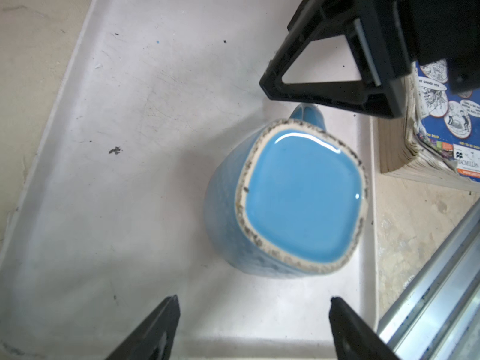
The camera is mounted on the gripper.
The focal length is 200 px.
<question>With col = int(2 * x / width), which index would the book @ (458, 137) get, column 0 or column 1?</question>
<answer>Column 1</answer>
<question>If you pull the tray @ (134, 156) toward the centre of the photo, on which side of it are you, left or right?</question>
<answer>Right</answer>
